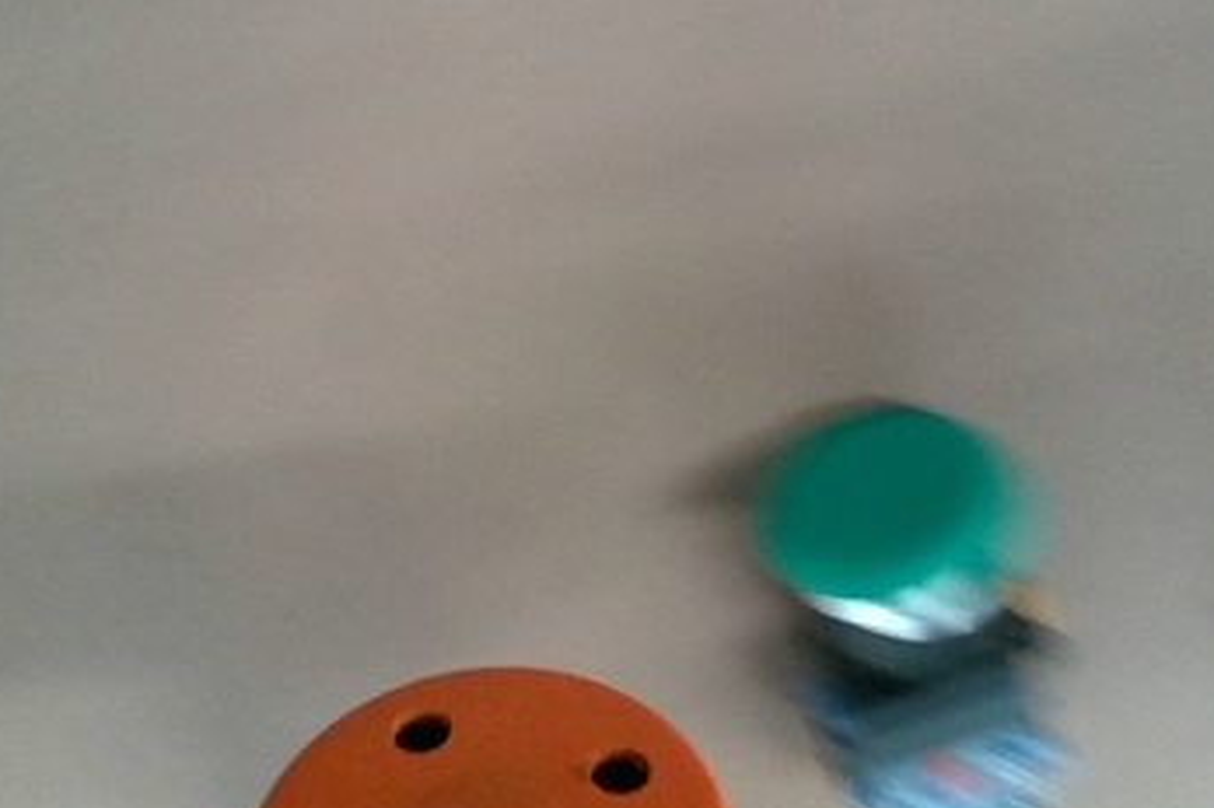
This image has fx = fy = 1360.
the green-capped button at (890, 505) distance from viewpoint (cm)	20.1
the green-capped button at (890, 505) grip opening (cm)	4.0
